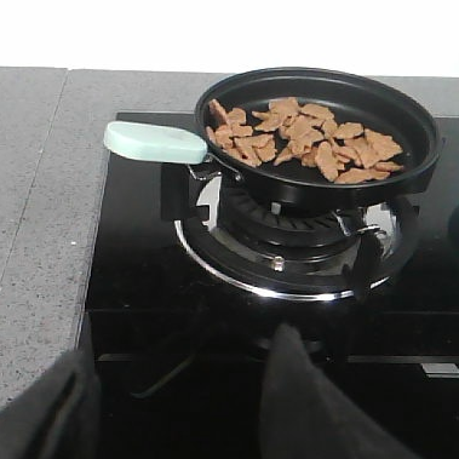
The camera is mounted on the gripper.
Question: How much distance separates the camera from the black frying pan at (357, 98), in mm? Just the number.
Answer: 456

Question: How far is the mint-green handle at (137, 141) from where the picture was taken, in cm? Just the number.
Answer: 31.6

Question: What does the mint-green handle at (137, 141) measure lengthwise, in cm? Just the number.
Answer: 5.9

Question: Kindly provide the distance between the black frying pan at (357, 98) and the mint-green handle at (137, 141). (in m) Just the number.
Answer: 0.218

